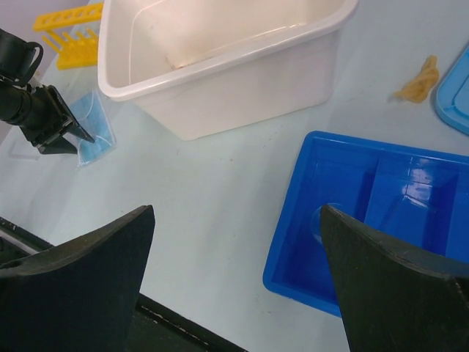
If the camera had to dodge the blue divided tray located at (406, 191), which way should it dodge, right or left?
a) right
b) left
b
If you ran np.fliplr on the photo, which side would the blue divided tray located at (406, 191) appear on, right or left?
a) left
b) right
a
